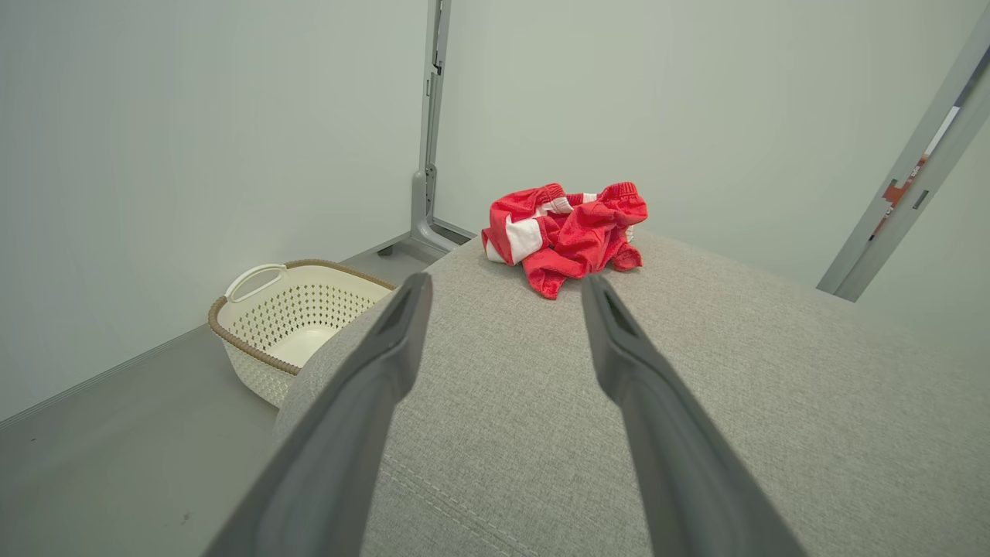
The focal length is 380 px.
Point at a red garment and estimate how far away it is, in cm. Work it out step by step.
Location: (561, 233)
Endpoints: (554, 183), (577, 278)
Size in the image = √((577 - 554)² + (278 - 183)²) = 98 px
Real size ≈ 10.3 cm
Depth = focal length · real size / size in the image = 380 · 10.3 / 98 = 39.9 cm
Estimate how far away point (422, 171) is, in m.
1.001
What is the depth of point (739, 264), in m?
0.511
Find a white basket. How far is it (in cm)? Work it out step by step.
Location: (273, 323)
Endpoints: (234, 367), (334, 263)
Size in the image = √((334 - 234)² + (367 - 263)²) = 144 px
Real size ≈ 24.5 cm
Depth = focal length · real size / size in the image = 380 · 24.5 / 144 = 64.7 cm
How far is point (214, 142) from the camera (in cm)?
55.1
